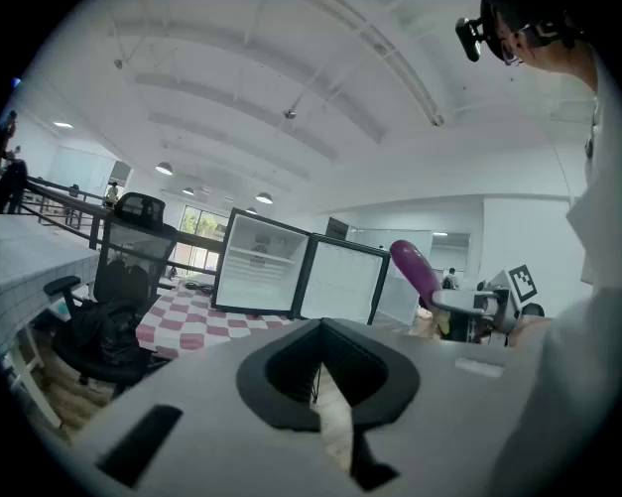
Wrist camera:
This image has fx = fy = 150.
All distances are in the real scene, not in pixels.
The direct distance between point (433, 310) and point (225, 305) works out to 0.761 m.
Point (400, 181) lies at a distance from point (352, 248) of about 2.023 m.
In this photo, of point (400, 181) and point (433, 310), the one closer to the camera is point (433, 310).
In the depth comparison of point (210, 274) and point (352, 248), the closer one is point (352, 248).
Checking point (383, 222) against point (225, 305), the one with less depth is point (225, 305).
